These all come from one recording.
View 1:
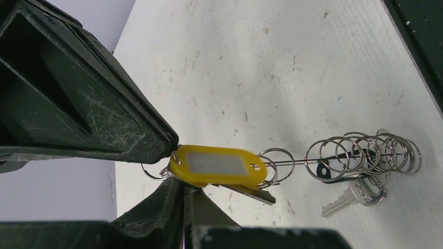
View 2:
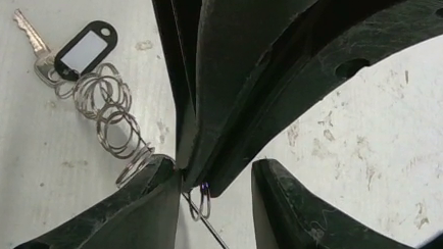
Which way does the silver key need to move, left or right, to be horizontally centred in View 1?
left
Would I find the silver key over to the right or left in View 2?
left
